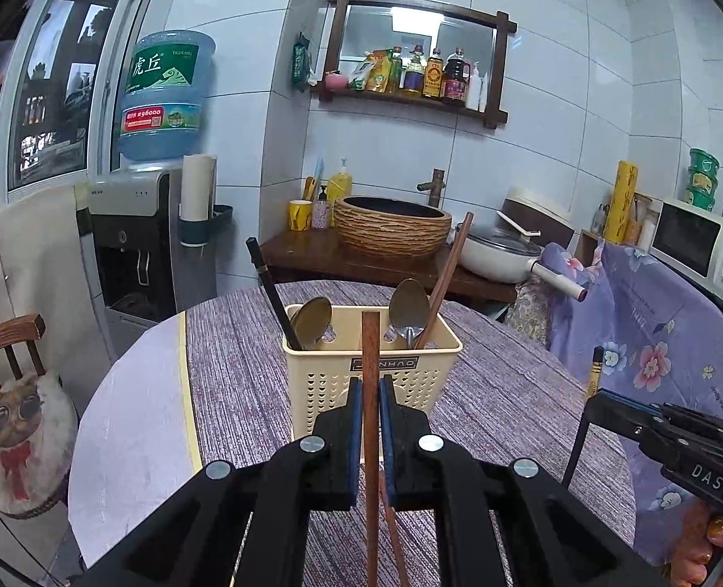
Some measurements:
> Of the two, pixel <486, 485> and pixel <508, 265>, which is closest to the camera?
Pixel <486, 485>
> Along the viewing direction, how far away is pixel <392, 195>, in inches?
Roughly 47.0 inches
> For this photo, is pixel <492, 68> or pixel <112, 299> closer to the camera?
Pixel <112, 299>
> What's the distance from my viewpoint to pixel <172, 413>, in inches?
Roughly 11.6 inches
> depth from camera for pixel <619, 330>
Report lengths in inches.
Roughly 31.5 inches
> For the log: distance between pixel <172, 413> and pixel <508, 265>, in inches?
Roughly 32.9 inches
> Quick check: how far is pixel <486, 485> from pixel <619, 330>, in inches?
Roughly 45.5 inches
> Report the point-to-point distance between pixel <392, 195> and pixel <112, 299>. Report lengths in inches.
Roughly 43.6 inches
